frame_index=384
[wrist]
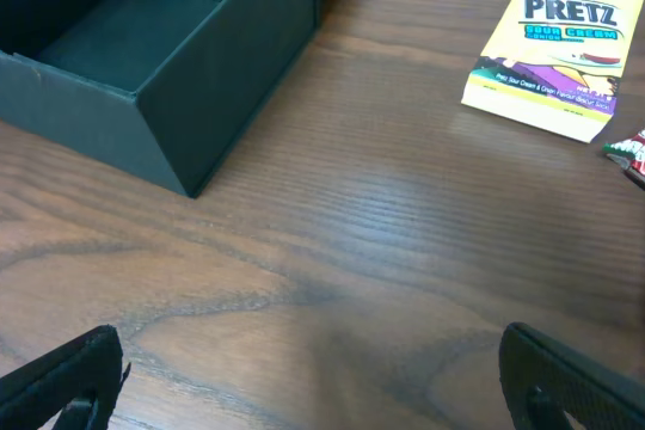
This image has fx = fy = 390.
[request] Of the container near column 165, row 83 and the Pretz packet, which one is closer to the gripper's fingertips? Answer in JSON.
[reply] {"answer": "container"}
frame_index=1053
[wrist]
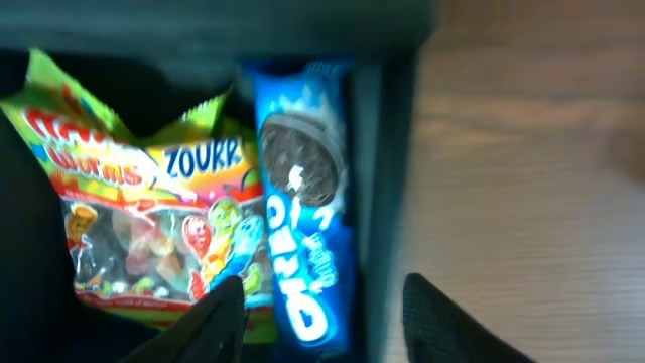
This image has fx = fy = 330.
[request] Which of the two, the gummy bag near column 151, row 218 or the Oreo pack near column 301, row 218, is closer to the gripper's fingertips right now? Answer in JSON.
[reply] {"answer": "Oreo pack"}
